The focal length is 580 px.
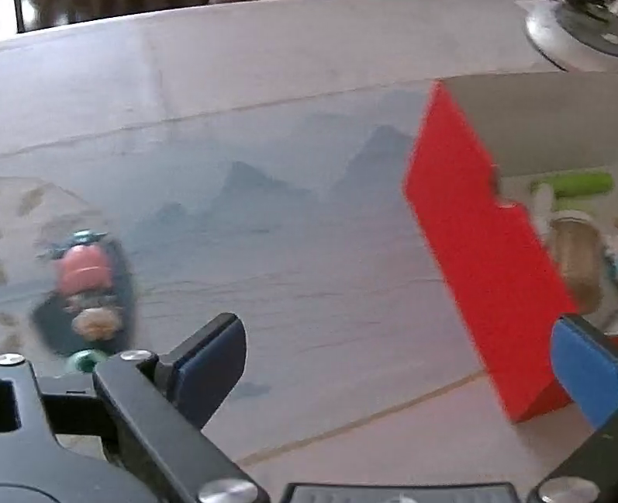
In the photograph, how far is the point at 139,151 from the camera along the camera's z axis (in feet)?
1.45

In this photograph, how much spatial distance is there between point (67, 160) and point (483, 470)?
1.207ft

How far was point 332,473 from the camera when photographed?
1.003 feet

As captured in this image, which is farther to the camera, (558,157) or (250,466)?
(558,157)

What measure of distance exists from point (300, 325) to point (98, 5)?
1.76m

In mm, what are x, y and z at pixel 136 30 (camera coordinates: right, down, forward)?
(-182, -216, 543)

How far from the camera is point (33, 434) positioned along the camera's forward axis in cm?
7.2

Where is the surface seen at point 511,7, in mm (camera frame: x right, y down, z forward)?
(252, -309, 660)

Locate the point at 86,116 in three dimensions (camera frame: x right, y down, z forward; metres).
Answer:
(-0.192, -0.108, 0.461)

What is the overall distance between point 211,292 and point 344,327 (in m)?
0.09

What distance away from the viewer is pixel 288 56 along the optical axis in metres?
0.54

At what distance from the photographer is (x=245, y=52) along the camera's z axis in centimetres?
53.6

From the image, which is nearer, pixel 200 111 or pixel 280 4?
pixel 200 111

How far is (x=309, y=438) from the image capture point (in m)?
0.32

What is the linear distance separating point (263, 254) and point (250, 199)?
0.166ft

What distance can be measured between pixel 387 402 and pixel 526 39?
48.2cm

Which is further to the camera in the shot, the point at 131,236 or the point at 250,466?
the point at 131,236

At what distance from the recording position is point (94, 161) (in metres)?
0.43

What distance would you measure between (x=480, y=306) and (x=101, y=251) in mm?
238

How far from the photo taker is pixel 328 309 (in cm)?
37.2

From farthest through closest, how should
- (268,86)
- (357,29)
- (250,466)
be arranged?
(357,29), (268,86), (250,466)

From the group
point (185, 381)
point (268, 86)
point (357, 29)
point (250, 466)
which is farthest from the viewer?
point (357, 29)

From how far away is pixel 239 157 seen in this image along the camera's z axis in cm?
44.7
